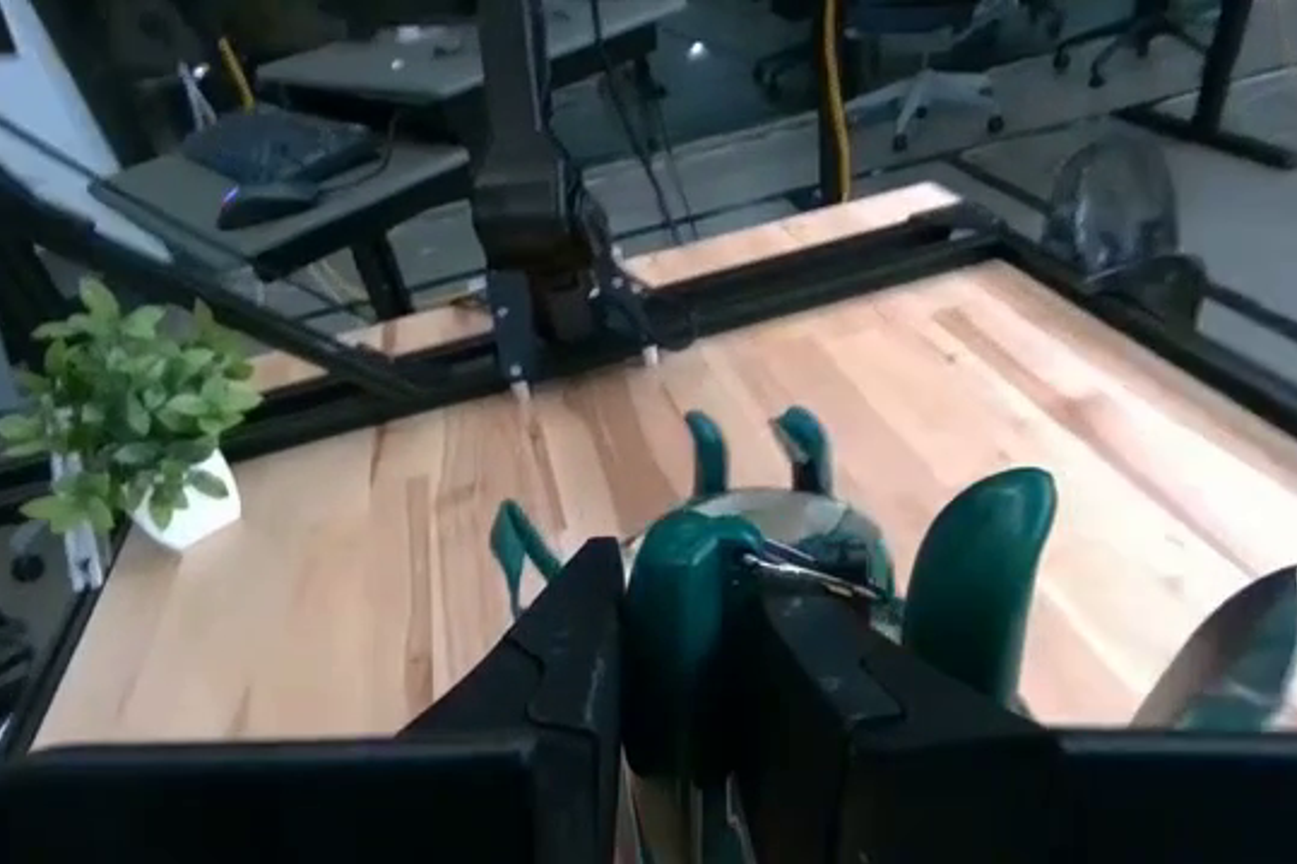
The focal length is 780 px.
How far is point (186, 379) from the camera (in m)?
0.485
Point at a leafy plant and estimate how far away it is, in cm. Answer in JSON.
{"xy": [140, 393], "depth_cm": 46.7}
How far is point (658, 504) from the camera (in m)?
0.489
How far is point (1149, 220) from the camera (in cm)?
160.0
